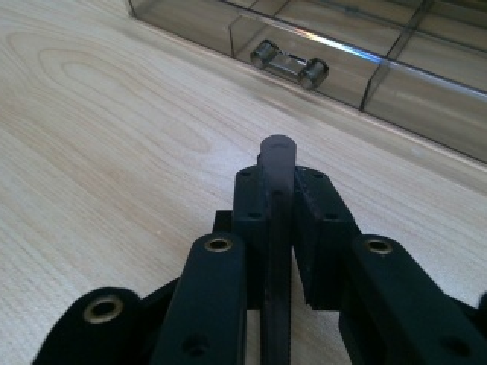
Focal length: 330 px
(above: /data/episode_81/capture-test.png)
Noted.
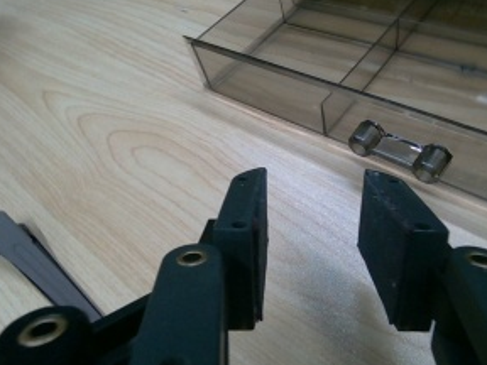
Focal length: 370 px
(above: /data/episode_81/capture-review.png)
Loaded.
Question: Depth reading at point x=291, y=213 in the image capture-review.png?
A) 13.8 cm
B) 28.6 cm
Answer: A

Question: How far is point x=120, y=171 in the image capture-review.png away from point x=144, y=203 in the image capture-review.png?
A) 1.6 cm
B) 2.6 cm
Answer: B

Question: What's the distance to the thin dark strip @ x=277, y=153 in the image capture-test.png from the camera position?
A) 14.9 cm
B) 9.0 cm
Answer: B

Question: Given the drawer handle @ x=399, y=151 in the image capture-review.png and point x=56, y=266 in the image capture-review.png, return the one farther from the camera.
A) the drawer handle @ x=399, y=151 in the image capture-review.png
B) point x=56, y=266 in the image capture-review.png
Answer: B

